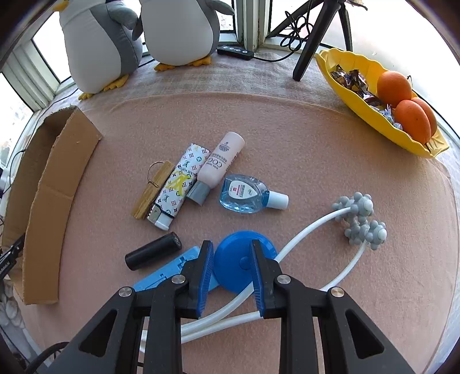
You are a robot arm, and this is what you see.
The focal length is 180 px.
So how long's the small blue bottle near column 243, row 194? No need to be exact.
Approximately 5 centimetres.
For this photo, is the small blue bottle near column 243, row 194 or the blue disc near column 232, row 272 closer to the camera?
The blue disc is the nearer one.
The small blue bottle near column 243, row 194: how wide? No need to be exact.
roughly 3 centimetres
